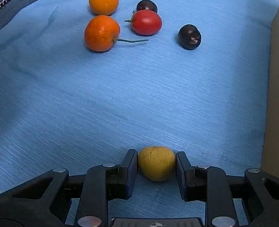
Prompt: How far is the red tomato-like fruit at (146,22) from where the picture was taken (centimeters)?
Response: about 23.8 cm

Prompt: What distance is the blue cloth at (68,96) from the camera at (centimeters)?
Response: about 20.3 cm

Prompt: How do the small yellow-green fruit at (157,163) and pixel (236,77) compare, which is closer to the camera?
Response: the small yellow-green fruit at (157,163)

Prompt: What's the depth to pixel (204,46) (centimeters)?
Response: about 24.8 cm

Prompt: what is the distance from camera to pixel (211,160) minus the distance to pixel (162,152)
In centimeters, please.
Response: about 3.6 cm

